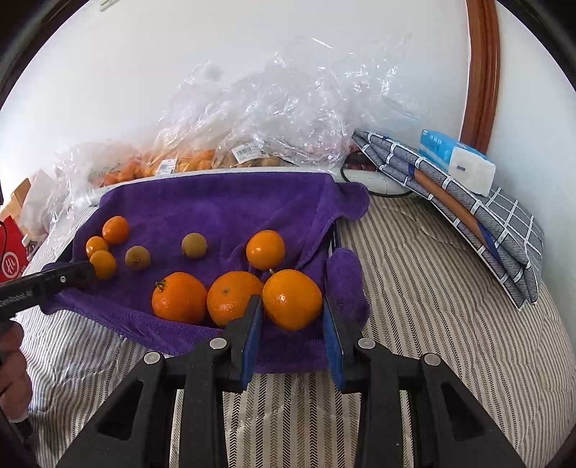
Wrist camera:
Question: For someone standing across from the camera and looking straight back at it, is the orange near column 292, row 299 to the left or right of the tissue pack?
Answer: Right.

Question: If the orange near column 292, row 299 were spun around to face directly away from the tissue pack, which side of the picture would it be facing, right or left?
Answer: Left.

Question: Subtracting the camera distance of the tissue pack from that of the orange near column 292, row 299, is the result negative or positive?
Answer: Negative.

Question: If the tissue pack and the orange near column 292, row 299 were towed in a line straight toward the camera, would the tissue pack be in front?
Answer: No.

